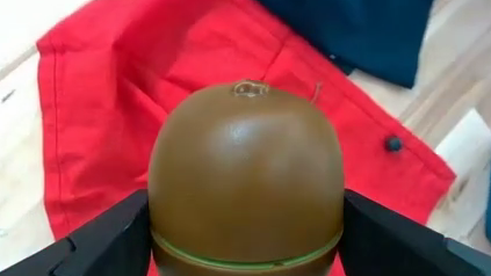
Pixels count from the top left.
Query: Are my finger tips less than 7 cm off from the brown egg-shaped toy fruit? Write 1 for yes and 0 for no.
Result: 1
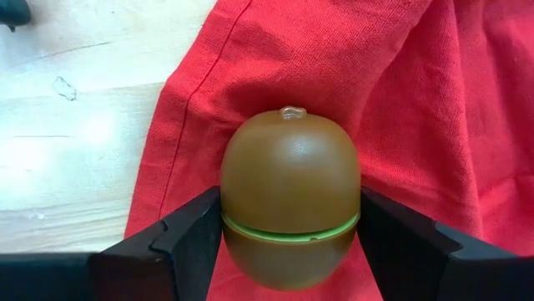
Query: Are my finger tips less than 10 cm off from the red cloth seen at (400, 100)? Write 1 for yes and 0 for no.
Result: 1
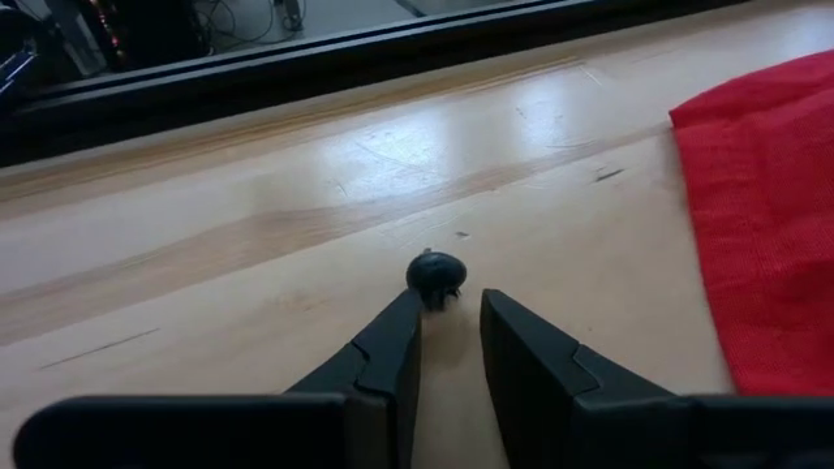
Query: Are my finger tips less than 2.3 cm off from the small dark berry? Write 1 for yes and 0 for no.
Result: 1
